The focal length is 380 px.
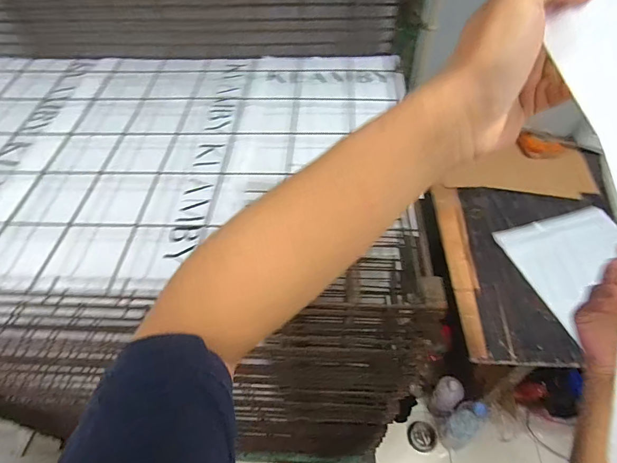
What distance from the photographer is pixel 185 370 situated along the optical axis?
0.241 metres

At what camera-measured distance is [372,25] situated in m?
0.766

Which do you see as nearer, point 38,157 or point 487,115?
point 487,115

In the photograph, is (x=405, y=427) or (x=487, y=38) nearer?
(x=487, y=38)

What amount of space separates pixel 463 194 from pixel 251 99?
1.929ft

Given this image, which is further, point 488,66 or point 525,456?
point 525,456

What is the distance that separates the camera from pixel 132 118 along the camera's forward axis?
28.36 inches

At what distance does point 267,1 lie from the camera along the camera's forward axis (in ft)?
2.451

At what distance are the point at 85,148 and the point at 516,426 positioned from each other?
1.410 meters

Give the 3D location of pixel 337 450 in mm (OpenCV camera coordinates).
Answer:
(87, 652, 1133)

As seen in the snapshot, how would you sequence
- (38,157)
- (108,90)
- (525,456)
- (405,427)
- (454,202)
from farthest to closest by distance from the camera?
1. (405,427)
2. (525,456)
3. (454,202)
4. (108,90)
5. (38,157)

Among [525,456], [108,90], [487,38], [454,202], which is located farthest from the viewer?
[525,456]

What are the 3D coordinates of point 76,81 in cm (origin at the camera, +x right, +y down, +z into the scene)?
(-47.6, -30.8, 77.8)

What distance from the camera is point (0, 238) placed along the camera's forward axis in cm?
52.9

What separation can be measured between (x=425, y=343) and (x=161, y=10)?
1.232 m

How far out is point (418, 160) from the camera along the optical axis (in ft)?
0.710

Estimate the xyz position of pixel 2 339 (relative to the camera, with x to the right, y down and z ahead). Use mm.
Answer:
(-512, 181, 636)

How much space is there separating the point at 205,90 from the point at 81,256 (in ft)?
1.304

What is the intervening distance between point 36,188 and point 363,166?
1.992ft

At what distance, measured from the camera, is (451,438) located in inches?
50.07

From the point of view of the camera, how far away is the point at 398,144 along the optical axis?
8.18 inches

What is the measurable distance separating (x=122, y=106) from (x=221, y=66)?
21.9 centimetres

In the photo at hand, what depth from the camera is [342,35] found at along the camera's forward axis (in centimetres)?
79.4
